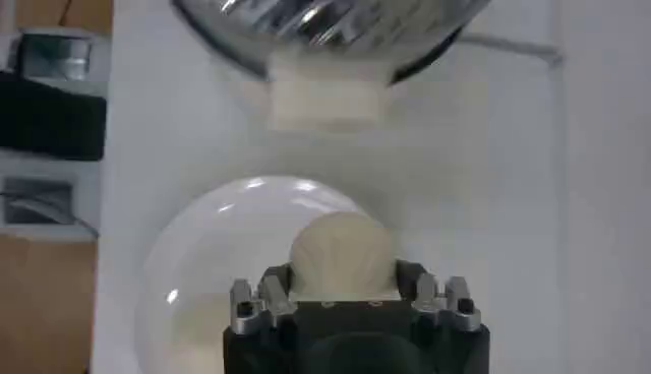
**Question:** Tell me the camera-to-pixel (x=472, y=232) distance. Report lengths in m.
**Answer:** 0.401 m.

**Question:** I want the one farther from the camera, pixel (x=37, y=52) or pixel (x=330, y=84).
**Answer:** Pixel (x=37, y=52).

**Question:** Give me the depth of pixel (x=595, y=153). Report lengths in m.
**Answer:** 0.420 m.

